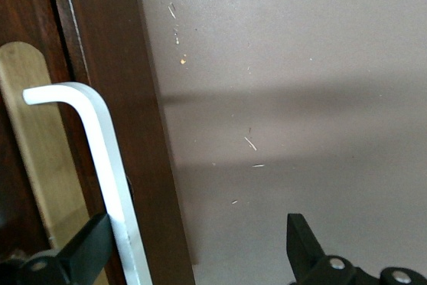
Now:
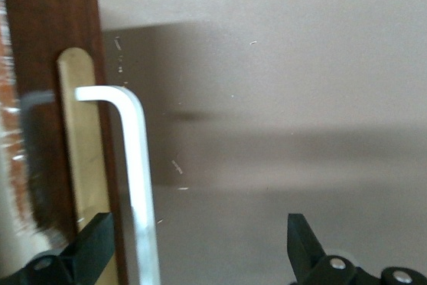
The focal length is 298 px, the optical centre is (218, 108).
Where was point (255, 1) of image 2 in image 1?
out of view
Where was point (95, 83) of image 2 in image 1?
moved
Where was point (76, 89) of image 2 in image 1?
moved
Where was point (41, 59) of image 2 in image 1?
moved
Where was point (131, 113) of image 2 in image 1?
moved
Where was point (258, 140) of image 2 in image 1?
[342, 105]
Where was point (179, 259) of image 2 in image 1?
[258, 239]
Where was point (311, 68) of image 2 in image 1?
[403, 17]
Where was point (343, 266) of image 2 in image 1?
on the gripper
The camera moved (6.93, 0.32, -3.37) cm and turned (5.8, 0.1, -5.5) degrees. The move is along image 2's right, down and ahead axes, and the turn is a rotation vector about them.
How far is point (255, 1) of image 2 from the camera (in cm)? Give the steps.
Same point in image 1: out of view, so can't triangulate
Depth by eye ≈ 28.1 cm
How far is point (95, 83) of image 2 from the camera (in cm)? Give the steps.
Same point in image 1: it moved, so can't triangulate
Depth by eye ≈ 17.2 cm
